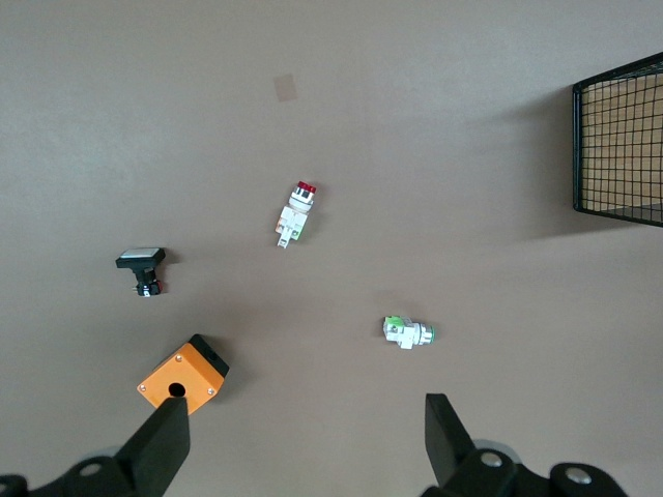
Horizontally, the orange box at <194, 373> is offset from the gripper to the left.
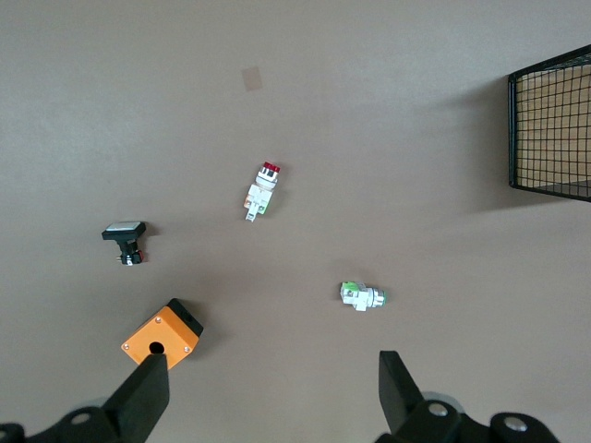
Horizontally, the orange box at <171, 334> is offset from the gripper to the left.
